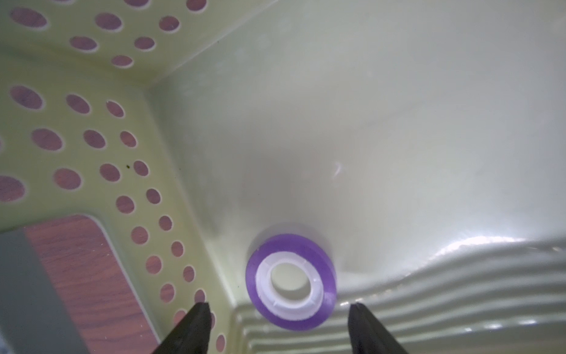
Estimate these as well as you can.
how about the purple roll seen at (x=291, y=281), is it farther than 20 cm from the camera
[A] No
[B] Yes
A
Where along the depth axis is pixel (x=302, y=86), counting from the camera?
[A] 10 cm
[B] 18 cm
A
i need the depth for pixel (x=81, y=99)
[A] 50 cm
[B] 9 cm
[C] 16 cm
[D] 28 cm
B
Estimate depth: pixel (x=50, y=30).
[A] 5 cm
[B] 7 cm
B
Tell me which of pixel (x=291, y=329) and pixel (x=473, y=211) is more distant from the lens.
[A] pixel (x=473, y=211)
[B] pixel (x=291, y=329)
B
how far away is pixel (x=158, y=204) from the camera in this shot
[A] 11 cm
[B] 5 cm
A
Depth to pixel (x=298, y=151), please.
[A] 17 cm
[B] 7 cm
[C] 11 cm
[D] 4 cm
C
